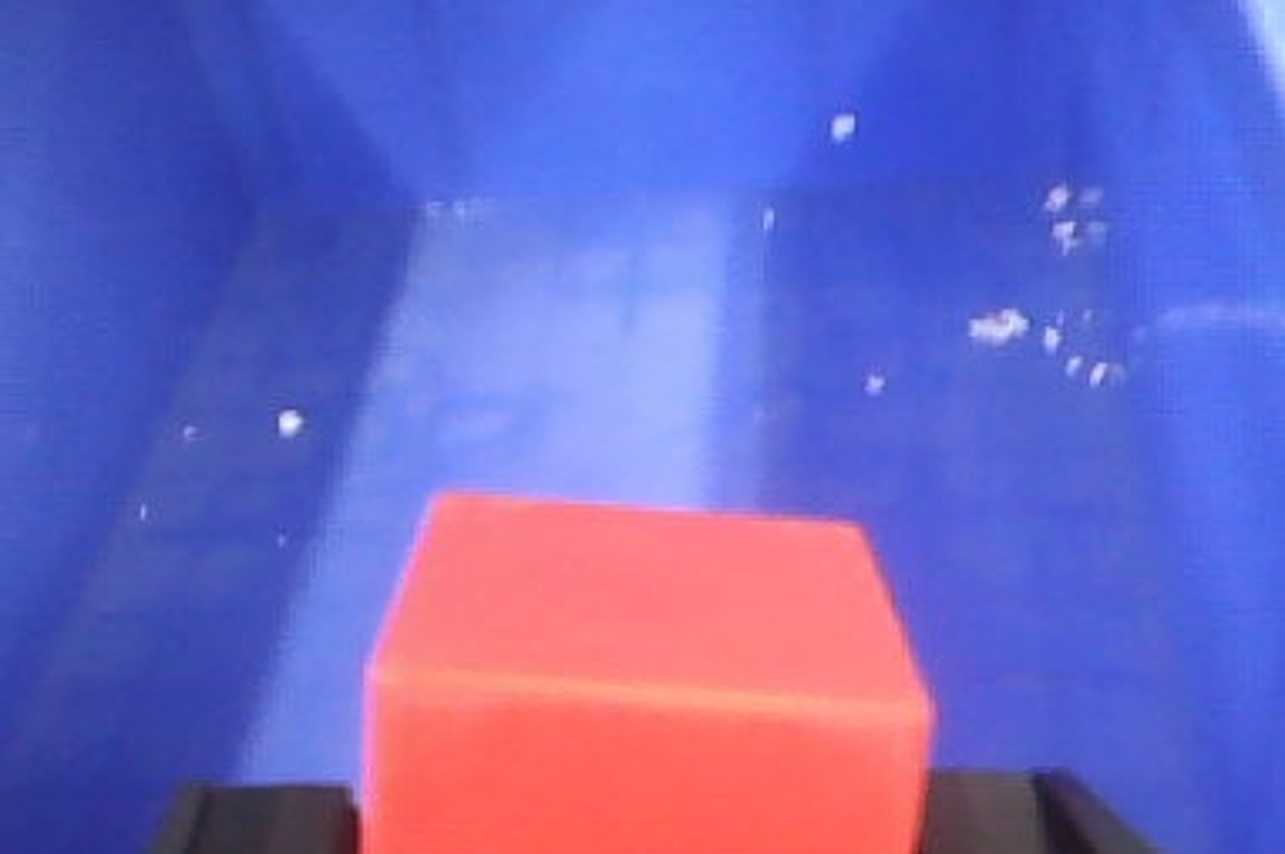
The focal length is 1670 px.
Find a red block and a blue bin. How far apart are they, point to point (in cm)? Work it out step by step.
Red block: pixel (654, 724), depth ≈ 10.0 cm
Blue bin: pixel (825, 112), depth ≈ 59.7 cm
Difference in the image plane ≈ 15.2 cm
Depth difference = 59.7 - 10.0 = 49.7 cm
Straight-line distance = sqrt(difference in the image plane^2 + depth difference^2) = sqrt(15.2^2 + 49.7^2) = 52.0 cm
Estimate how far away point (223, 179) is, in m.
0.61
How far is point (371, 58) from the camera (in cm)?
60.2
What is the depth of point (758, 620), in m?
0.11
